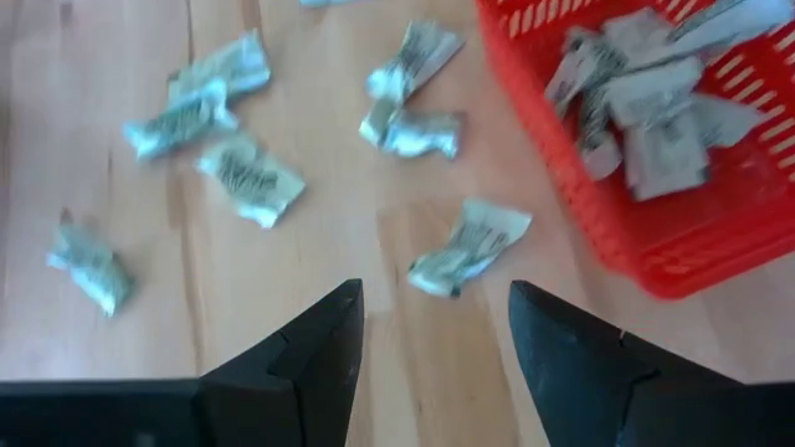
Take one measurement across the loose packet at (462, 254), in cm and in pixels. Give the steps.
Physical size ~ 5.3 cm
Edges: (431, 293), (503, 206)
Apparent size = sqrt((503 - 431)**2 + (293 - 206)**2) = 113 px
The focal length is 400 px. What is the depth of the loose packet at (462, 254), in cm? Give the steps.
Depth = focal length * physical size / apparent size = 400 * 5.3 / 113 = 18.8 cm
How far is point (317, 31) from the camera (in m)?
0.230
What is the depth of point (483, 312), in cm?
18.4
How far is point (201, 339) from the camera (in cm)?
19.7
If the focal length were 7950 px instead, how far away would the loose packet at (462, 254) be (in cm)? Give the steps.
Depth = focal length * physical size / apparent size = 7950 * 5.3 / 113 = 372.9 cm
